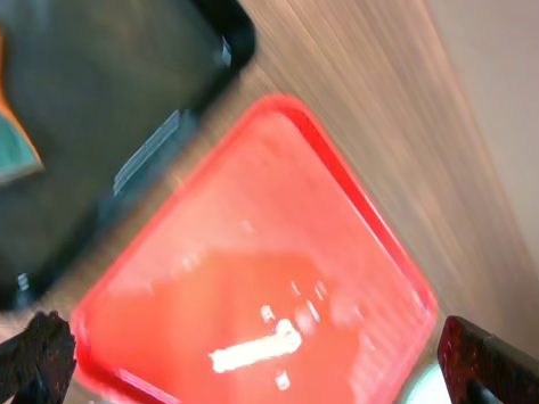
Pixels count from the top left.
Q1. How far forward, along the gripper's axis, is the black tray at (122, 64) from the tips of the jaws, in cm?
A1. 21.9 centimeters

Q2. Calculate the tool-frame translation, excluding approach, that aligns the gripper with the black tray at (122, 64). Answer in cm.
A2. 9.9 centimeters to the left / 4.6 centimeters up

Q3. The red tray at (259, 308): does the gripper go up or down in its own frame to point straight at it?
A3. down

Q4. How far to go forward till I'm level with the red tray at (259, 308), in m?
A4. 0.216 meters

